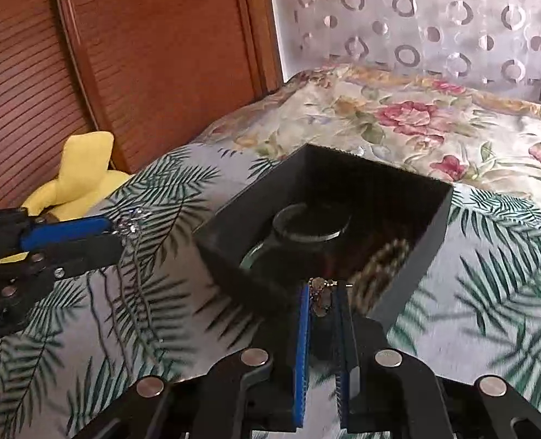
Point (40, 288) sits 5.0 inches from the camera.
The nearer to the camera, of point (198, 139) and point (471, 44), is point (198, 139).
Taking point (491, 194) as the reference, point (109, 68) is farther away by 6.9 inches.
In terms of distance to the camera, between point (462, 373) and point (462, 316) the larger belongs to point (462, 316).
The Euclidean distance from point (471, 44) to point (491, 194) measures 54.6 inches.
